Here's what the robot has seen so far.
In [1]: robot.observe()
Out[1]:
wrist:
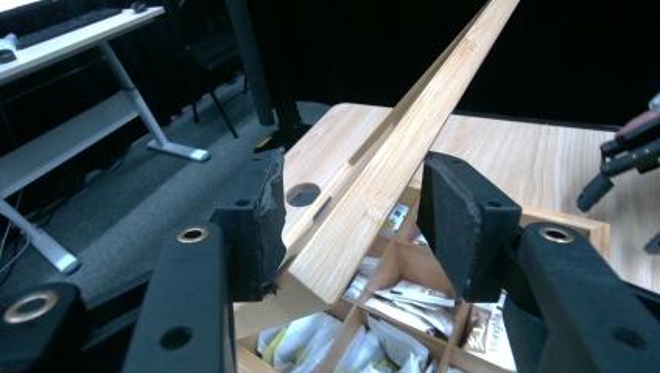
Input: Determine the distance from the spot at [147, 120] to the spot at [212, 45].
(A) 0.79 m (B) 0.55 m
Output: (B)
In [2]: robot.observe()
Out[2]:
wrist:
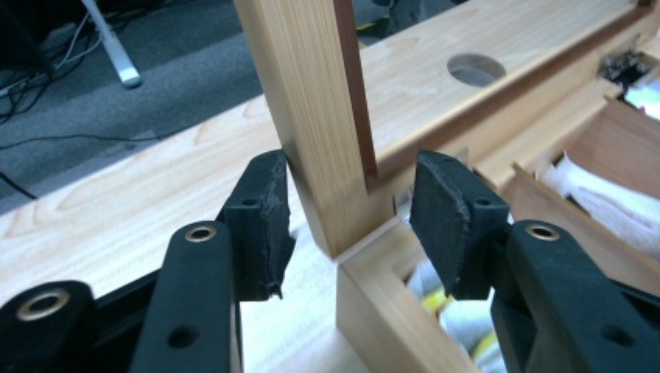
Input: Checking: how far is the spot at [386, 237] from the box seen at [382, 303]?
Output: 0.02 m
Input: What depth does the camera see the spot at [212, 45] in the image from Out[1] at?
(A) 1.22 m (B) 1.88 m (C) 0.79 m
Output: (B)
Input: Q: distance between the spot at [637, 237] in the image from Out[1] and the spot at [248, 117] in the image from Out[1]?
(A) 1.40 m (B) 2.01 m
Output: (B)
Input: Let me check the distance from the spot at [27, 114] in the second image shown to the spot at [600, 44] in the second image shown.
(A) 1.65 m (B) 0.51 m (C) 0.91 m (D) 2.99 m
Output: (A)
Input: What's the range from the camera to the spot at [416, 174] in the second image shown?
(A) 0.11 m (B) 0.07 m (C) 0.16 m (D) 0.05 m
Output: (A)
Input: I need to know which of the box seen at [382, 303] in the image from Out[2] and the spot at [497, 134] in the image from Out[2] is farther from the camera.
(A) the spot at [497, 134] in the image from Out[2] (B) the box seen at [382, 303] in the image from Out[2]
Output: (A)
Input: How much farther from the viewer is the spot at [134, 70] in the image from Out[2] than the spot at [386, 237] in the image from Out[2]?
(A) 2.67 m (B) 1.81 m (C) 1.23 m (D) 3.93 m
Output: (C)
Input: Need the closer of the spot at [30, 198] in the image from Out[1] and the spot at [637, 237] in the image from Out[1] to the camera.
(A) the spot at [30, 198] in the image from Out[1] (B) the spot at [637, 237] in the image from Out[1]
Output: (B)
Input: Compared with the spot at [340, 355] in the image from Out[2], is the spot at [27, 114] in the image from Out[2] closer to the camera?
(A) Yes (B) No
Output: (B)
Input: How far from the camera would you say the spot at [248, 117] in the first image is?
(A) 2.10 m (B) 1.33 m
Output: (A)
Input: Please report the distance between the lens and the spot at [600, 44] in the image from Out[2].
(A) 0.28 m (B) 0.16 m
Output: (B)
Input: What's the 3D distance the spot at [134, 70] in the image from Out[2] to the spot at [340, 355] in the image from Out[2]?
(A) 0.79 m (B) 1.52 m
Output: (B)
